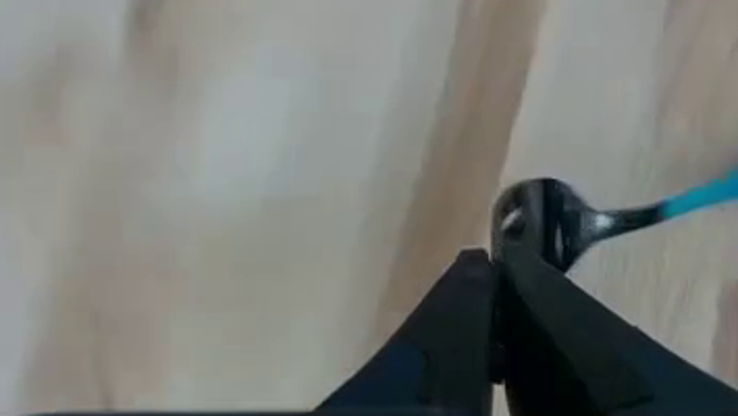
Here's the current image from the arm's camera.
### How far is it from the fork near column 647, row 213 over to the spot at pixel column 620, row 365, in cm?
It comes to 18.5 centimeters.

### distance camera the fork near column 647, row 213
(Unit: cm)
23.5 centimeters from the camera.

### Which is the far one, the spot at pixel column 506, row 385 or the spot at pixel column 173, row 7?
I'd go with the spot at pixel column 173, row 7.

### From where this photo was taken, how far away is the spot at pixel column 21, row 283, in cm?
About 21.9 centimeters.

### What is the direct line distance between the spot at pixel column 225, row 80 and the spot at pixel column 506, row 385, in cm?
Straight line: 15.7 centimeters.

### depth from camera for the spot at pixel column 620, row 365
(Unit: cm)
Somewhere near 6.6 centimeters.

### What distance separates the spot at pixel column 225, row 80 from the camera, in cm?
Roughly 22.1 centimeters.

